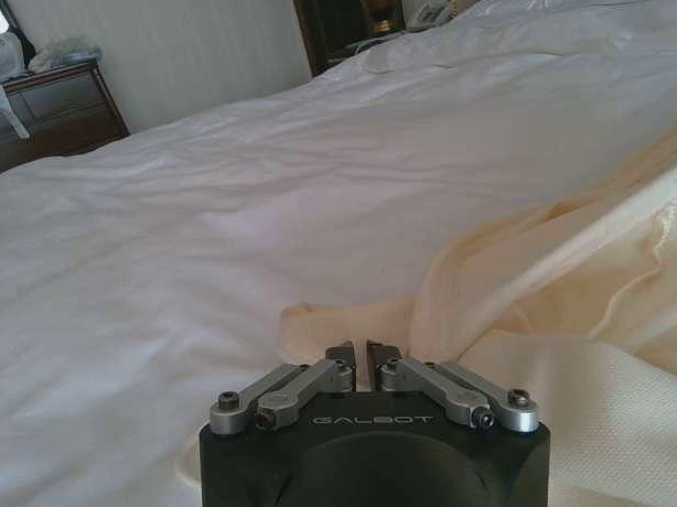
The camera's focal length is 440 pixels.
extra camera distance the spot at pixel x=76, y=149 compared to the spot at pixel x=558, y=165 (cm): 198.3
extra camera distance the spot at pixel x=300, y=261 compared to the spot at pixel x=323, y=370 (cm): 20.8
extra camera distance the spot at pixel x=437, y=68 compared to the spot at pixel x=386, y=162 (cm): 54.3
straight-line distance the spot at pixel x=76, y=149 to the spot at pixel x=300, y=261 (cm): 257.6
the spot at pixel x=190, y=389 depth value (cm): 25.9
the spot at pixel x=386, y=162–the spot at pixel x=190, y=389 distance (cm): 35.6
